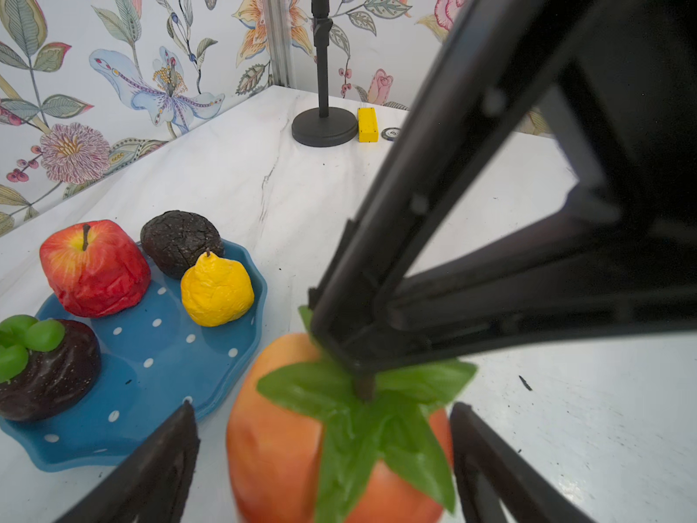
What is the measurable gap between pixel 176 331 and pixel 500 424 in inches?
9.99

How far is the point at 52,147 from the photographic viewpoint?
366 millimetres

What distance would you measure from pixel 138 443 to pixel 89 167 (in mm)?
424

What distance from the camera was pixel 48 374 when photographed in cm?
17.0

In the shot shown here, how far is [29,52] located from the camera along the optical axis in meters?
0.318

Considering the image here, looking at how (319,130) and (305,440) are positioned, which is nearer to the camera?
(305,440)

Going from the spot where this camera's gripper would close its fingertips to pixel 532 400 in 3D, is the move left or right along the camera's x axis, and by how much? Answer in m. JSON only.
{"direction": "right", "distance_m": 0.138}

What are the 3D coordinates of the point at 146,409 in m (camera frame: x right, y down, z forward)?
(-0.144, 0.099, 0.199)

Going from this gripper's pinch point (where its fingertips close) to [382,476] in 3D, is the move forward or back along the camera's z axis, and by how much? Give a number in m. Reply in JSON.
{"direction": "back", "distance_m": 0.033}

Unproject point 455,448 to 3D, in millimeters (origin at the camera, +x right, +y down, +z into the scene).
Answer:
(33, 54, 96)

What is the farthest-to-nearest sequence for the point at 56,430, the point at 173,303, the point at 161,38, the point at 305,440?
the point at 161,38 → the point at 173,303 → the point at 56,430 → the point at 305,440

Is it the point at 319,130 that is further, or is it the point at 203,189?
the point at 319,130

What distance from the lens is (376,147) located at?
17.93 inches

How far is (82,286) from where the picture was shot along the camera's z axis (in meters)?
0.203

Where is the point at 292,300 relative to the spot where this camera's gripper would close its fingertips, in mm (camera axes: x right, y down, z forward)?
(-46, -15, 177)

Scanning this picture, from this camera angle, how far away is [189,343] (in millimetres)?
231

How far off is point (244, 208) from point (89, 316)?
191 mm

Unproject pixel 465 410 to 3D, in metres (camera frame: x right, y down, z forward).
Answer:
(0.034, 0.042, 0.092)

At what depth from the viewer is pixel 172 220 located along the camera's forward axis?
24.1 centimetres

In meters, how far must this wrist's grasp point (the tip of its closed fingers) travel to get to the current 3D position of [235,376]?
0.134

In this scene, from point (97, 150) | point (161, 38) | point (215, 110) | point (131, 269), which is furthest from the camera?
point (215, 110)

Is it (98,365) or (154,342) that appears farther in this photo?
(154,342)

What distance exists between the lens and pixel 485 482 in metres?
0.084

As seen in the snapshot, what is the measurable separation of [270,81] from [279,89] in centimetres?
9.6

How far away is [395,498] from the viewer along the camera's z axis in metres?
0.064

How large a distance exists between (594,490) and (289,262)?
0.269m

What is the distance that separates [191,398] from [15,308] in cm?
22.4
